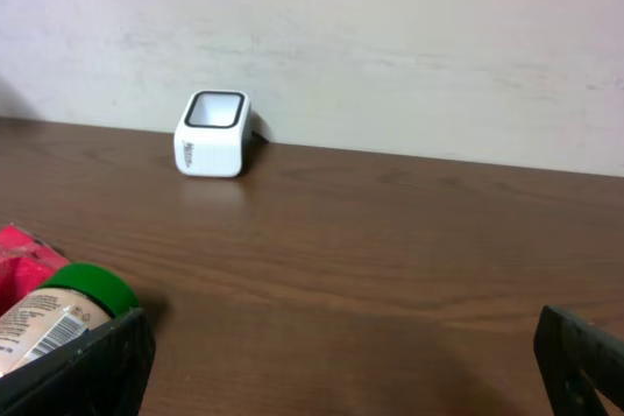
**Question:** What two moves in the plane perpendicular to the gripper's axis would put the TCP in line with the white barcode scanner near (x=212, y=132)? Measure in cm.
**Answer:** 16.6 to the left, 4.5 down

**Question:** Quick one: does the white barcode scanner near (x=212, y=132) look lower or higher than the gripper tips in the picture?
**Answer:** higher

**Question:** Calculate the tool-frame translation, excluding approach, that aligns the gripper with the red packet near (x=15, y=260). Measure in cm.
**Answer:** 24.9 to the left, 8.6 down

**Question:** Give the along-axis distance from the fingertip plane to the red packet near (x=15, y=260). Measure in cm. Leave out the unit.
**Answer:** 16.8

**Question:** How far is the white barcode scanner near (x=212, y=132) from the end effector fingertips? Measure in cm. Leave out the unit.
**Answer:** 43.9

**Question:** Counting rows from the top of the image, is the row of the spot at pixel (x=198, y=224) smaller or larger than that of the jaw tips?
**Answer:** smaller

